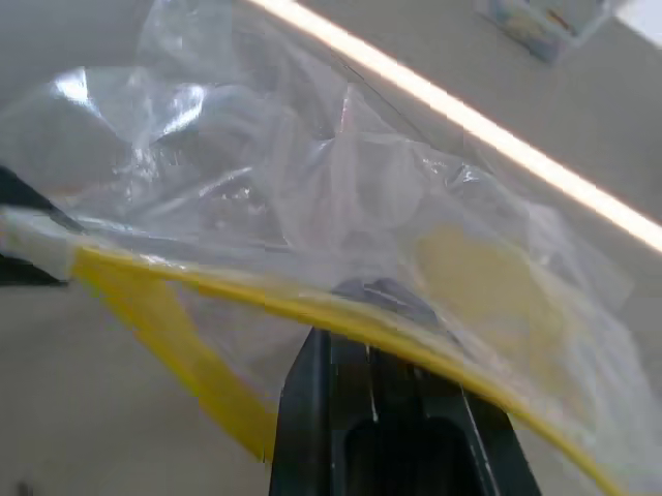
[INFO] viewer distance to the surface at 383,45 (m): 0.267
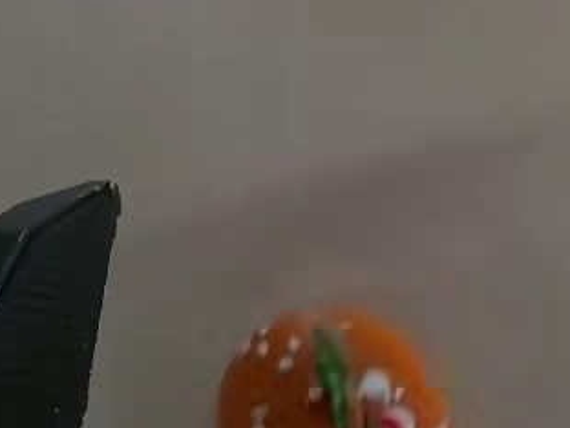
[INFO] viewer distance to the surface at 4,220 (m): 0.079
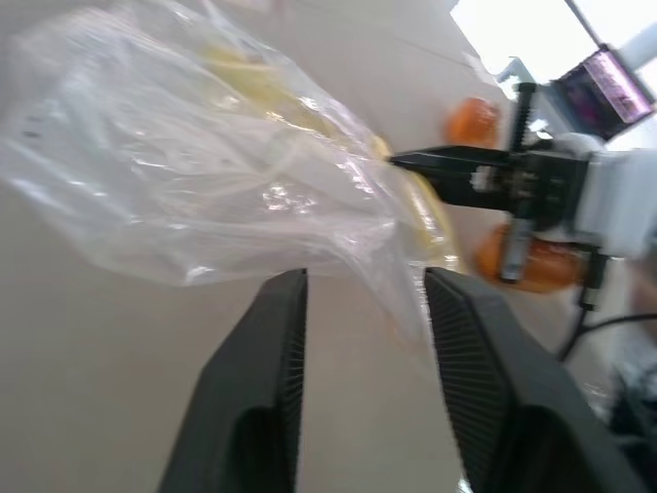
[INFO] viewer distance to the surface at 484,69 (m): 0.617
